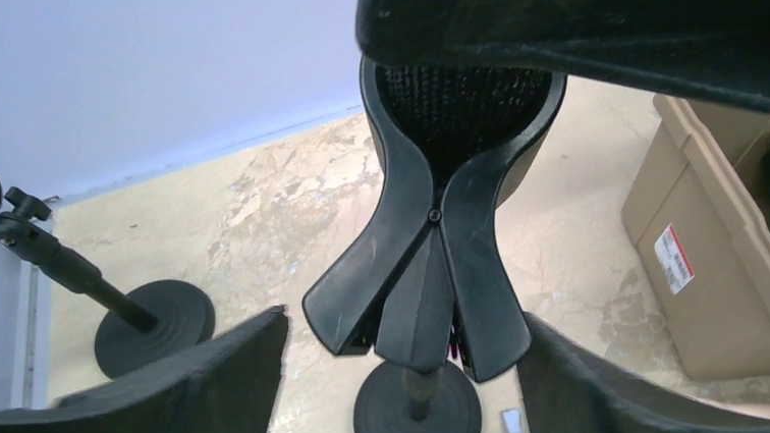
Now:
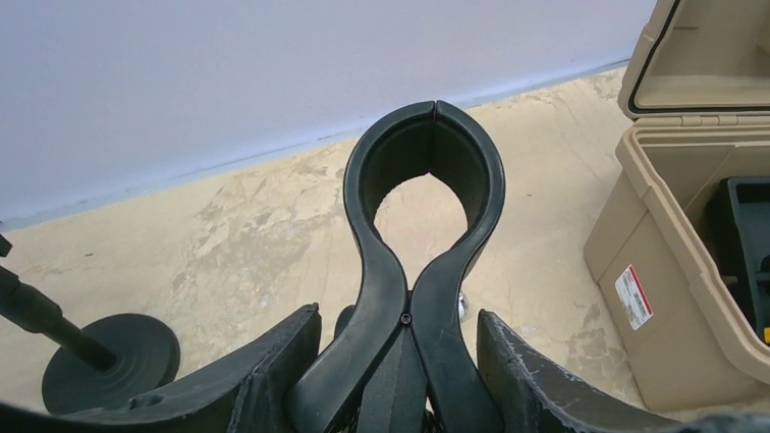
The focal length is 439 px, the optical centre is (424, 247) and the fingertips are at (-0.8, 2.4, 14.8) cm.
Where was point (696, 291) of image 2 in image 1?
[739, 246]
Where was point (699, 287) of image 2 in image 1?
[742, 242]
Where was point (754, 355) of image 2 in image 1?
out of view
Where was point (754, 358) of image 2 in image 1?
out of view
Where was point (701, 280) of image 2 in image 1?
[744, 233]
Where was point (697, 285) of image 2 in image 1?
[740, 240]
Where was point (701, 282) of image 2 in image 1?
[744, 236]
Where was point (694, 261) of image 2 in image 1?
[737, 213]
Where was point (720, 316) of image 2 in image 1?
[765, 271]
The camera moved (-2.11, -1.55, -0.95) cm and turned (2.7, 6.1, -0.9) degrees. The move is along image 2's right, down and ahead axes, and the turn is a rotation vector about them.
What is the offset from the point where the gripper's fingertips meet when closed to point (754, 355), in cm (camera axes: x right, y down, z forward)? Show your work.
Same point in image 1: out of view, so can't triangulate
Estimated depth ≈ 27.6 cm
Right of the camera ≈ 21.0 cm
Down from the camera ≈ 6.9 cm
From the fingertips = (right, down, depth) - fingertips = (21.0, 6.9, 27.6) - (-0.8, 2.4, 14.8) = (21.8, 4.5, 12.8) cm
Would closing now pinch that exact spot? no
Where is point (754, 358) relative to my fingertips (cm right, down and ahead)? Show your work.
Same point in image 1: out of view, so can't triangulate
Estimated depth ≈ 27.6 cm
Right of the camera ≈ 21.0 cm
Down from the camera ≈ 7.1 cm
From the fingertips = (right, down, depth) - fingertips = (21.0, 7.1, 27.6) - (-0.8, 2.4, 14.8) = (21.8, 4.7, 12.8) cm
Would closing now pinch that exact spot? no
